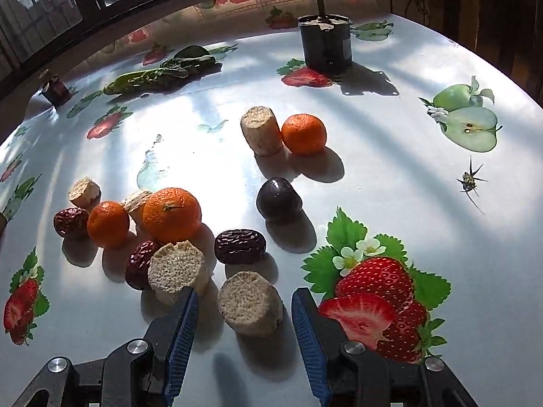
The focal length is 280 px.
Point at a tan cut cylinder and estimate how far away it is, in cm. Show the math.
Position in the image: (260, 129)
Edge pixels: (245, 137), (278, 124)
Apparent span = sqrt((278 - 245)^2 + (137 - 124)^2) = 35 px
Physical span: about 2.5 cm
Distance from the camera = focal length * physical span / apparent span = 280 * 2.5 / 35 = 20.0 cm
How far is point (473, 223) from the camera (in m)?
0.126
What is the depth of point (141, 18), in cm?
90.9
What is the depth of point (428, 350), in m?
0.098
